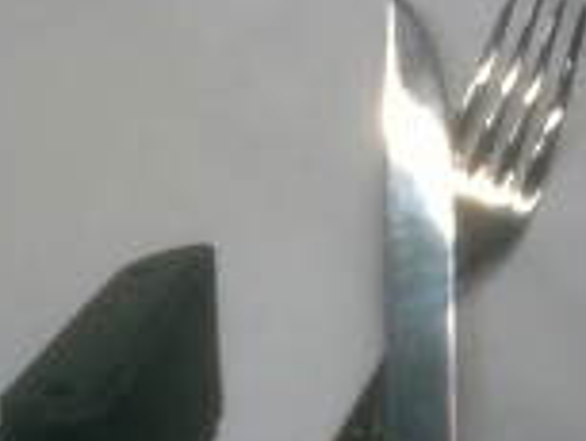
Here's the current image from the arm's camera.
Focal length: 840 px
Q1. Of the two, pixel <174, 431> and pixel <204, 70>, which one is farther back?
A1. Pixel <204, 70>

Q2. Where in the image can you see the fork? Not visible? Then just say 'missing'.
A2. <515, 116>

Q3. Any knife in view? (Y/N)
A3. Y

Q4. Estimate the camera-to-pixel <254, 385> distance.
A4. About 18.0 centimeters

